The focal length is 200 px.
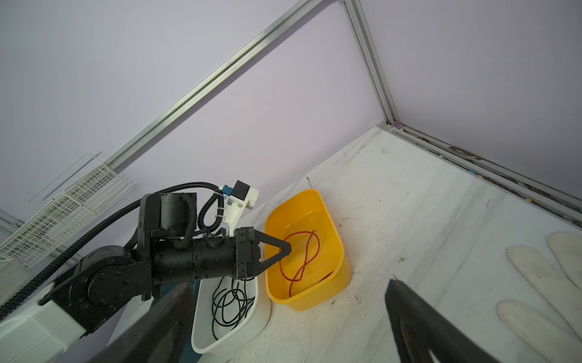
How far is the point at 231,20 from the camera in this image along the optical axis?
1.687 feet

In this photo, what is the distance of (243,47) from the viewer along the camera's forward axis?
1.780ft

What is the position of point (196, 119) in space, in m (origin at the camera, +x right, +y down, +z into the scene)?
(-0.271, -0.154, 0.606)

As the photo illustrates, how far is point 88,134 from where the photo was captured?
0.576 m

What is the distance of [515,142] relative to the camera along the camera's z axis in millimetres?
353

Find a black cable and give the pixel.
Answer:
(227,301)

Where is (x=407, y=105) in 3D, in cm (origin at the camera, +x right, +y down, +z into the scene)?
(34.5, -19.0, 58.8)

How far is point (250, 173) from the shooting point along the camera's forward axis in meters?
0.708

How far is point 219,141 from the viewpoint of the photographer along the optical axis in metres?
0.644

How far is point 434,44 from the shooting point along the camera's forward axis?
0.390 meters

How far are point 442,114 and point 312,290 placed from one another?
18.48 inches

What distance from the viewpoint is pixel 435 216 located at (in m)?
0.365

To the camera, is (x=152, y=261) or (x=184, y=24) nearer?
(x=152, y=261)

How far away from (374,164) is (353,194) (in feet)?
0.353

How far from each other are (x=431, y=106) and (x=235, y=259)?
543 millimetres

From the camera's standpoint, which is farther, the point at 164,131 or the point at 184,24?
the point at 164,131

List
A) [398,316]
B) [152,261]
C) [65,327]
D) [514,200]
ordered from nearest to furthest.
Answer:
[398,316]
[65,327]
[152,261]
[514,200]

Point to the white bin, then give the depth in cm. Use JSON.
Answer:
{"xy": [261, 301], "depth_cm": 38.5}

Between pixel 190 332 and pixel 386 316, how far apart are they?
1.287ft
